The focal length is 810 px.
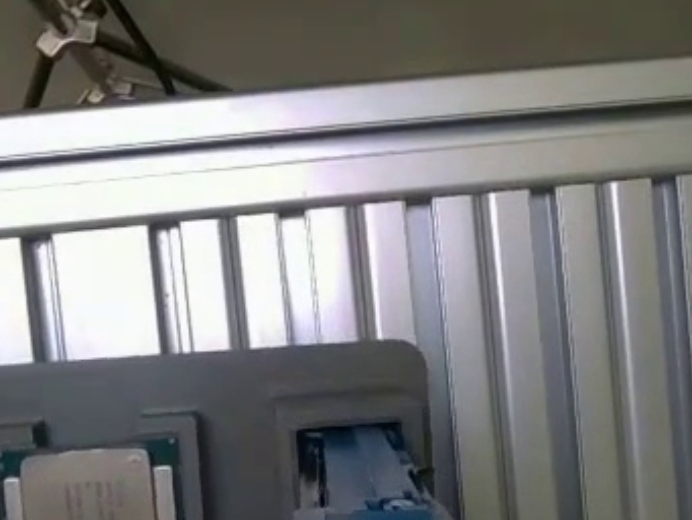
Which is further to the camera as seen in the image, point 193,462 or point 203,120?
point 203,120

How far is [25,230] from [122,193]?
32 mm

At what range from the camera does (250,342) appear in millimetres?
249

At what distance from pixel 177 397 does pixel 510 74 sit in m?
0.15

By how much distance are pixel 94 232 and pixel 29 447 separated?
6.8cm

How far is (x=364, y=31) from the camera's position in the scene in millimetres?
1084

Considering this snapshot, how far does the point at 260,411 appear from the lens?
0.24 m

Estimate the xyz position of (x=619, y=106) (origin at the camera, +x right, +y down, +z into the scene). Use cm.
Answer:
(8.8, -4.9, 27.1)

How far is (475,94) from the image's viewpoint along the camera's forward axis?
26.5cm

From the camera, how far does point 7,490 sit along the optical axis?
0.724 feet

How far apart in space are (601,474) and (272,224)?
5.19 inches

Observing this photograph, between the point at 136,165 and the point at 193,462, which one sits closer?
the point at 193,462

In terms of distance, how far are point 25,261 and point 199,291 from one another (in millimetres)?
55

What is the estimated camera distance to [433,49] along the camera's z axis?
3.577ft

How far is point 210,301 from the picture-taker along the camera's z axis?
0.817ft

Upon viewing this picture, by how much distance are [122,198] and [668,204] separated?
175mm

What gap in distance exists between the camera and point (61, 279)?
0.24 meters

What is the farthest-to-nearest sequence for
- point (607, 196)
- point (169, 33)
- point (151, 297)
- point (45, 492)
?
point (169, 33) > point (607, 196) > point (151, 297) > point (45, 492)

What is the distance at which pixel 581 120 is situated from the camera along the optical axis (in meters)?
0.27

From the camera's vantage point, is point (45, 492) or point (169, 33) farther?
point (169, 33)

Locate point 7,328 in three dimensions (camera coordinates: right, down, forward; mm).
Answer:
(-104, 21, 241)

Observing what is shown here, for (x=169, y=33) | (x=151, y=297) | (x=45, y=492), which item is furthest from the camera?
(x=169, y=33)

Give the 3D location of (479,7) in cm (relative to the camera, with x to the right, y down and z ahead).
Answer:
(17.4, -32.9, 110.6)
